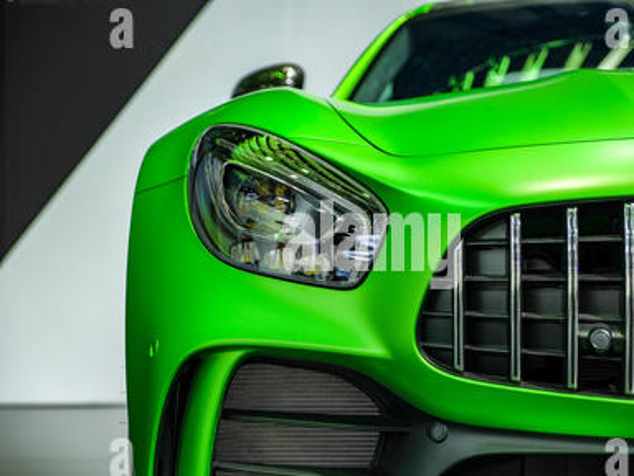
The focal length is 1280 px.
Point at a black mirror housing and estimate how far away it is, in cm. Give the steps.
Pixel: (271, 78)
Endpoints: (233, 90), (302, 71)
Size in the image = sqrt((302 - 233)^2 + (90 - 71)^2) = 72 px
Actual size: about 14.2 cm
Depth = focal length * actual size / size in the image = 1280 * 14.2 / 72 = 252.4 cm
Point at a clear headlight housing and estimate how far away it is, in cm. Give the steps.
Pixel: (283, 209)
Endpoints: (192, 162), (375, 257)
Size in the image = sqrt((375 - 192)^2 + (257 - 162)^2) = 206 px
Actual size: about 28.2 cm
Depth = focal length * actual size / size in the image = 1280 * 28.2 / 206 = 175.2 cm
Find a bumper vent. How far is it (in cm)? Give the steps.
Pixel: (298, 433)
Endpoints: (218, 432), (403, 428)
Size in the image = sqrt((403 - 218)^2 + (432 - 428)^2) = 185 px
Actual size: about 25.4 cm
Depth = focal length * actual size / size in the image = 1280 * 25.4 / 185 = 175.7 cm
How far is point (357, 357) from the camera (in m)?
1.692
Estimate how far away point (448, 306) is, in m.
1.691
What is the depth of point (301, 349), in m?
1.695
